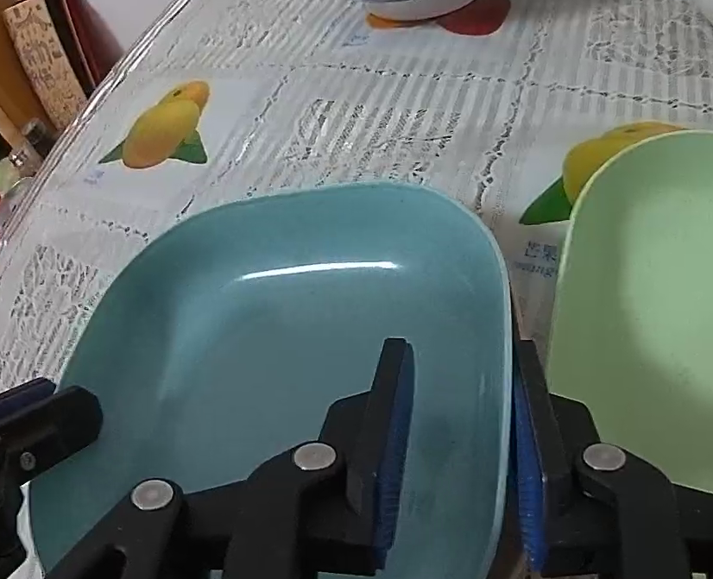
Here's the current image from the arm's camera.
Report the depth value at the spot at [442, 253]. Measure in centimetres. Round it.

Depth: 15cm.

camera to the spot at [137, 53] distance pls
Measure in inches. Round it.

14in, roughly.

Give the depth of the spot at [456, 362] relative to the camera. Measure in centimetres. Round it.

Approximately 14cm.

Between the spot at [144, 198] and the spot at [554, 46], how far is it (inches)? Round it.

Roughly 9in.

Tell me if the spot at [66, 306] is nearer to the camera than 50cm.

yes

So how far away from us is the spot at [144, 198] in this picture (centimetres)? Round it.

The depth is 26cm.

